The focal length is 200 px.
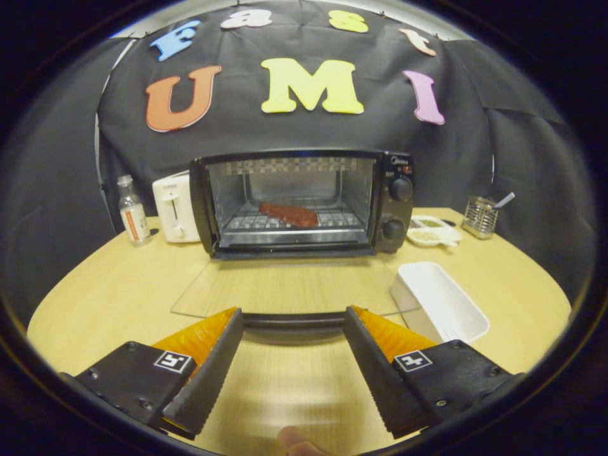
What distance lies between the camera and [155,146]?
1.720 ft

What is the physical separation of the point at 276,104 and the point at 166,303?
68.1 centimetres

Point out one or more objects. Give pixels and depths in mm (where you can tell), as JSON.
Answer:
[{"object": "dark door handle", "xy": [292, 320]}, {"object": "wire utensil holder", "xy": [481, 216]}, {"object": "black toaster oven", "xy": [302, 202]}, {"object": "white toaster", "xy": [175, 209], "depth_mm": 355}, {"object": "white rectangular tray", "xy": [441, 303], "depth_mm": 198}, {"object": "small bottle", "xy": [132, 212], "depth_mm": 348}]

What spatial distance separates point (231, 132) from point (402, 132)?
600mm

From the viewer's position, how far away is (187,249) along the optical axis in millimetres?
373

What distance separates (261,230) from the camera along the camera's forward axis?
0.348 metres

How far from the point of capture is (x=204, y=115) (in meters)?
0.521

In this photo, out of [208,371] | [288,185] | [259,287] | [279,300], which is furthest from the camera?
[288,185]

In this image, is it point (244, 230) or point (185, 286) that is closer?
point (185, 286)

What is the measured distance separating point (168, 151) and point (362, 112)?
69.2 centimetres

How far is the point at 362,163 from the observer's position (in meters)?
0.320

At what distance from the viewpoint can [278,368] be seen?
0.153 meters

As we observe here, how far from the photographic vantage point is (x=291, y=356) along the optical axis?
0.169 meters

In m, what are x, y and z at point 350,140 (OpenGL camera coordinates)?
(0.158, 0.336, -0.610)

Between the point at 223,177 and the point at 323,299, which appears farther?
the point at 223,177

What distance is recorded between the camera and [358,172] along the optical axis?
35.3 centimetres

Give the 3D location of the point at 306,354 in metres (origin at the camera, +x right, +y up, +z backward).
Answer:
(0.004, -0.150, -0.173)

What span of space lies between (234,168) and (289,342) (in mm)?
300
